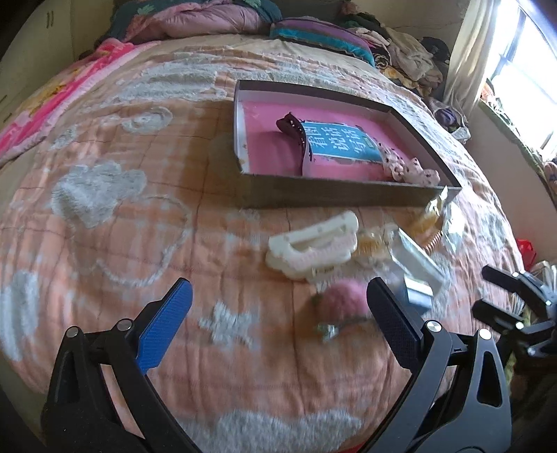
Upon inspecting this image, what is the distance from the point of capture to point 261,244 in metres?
0.166

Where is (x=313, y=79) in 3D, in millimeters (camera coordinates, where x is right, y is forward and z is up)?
(80, 405, 322)

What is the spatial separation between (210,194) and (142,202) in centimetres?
6.5

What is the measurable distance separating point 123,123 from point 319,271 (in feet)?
1.055

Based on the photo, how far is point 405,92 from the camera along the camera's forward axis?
22.95 inches

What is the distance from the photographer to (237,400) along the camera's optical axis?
0.105 m

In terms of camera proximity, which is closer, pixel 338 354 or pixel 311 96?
pixel 338 354

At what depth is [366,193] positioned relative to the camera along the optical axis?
0.618 ft

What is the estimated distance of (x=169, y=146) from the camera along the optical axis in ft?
0.690

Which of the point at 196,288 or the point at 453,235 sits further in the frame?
the point at 453,235

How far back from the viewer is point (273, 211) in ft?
0.605

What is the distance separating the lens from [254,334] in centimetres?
13.1

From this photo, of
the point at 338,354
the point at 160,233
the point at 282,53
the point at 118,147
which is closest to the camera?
the point at 338,354

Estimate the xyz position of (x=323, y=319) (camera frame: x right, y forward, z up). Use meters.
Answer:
(0.030, 0.130, -0.064)

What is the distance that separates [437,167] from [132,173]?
409 millimetres

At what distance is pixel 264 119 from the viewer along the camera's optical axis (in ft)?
0.895

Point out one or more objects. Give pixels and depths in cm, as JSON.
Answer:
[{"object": "pink pompom clip", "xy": [345, 300], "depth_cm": 12.9}, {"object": "dark hair clip", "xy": [296, 136], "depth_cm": 23.7}]

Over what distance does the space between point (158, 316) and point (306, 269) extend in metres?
0.099
